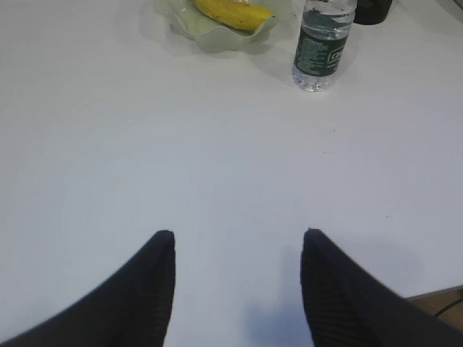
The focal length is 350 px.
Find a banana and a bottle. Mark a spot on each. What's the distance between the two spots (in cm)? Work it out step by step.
Banana: at (241, 16), depth ≈ 53.4 cm
Bottle: at (327, 18), depth ≈ 40.6 cm
Gap across the image ≈ 10.8 cm
Depth gap = 53.4 - 40.6 = 12.8 cm
Total distance = √(gap across the image² + depth gap²) = √(10.8² + 12.8²) = 16.7 cm
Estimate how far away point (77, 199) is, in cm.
37.9
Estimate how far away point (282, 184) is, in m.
0.397
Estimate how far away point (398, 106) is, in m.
0.476
